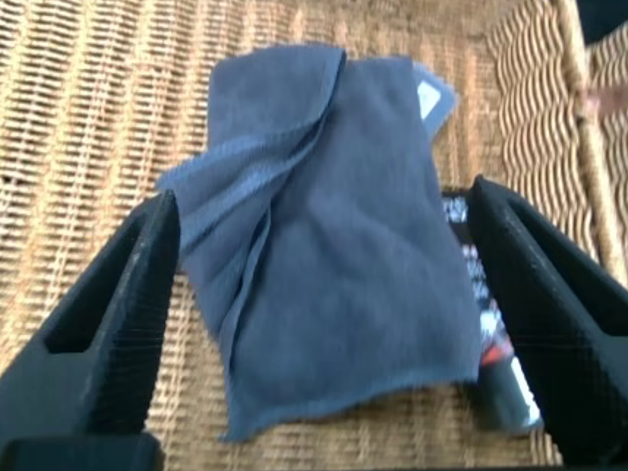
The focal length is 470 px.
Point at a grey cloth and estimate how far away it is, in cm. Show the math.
Location: (321, 259)
Edge pixels: (265, 50), (359, 401)
Span in the image = √((359 - 265)² + (401 - 50)²) = 363 px
Actual span ≈ 16.3 cm
Depth = focal length × actual span / span in the image = 470 × 16.3 / 363 = 21.1 cm
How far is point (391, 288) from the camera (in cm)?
20.7
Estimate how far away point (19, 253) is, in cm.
20.9
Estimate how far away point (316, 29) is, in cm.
28.9
